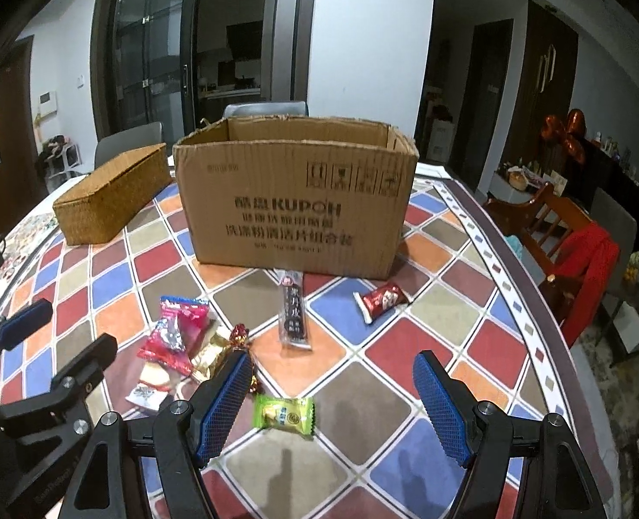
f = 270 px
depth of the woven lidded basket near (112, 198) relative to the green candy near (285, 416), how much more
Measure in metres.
0.178 m

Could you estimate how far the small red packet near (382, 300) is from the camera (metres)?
0.254 m

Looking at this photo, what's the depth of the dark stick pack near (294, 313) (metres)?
0.239 m

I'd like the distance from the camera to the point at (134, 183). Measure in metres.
0.400 m

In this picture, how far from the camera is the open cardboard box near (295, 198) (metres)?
0.240 m

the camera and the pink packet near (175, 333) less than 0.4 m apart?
Yes

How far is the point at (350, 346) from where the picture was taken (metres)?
0.232 m

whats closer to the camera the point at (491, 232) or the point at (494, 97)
The point at (491, 232)

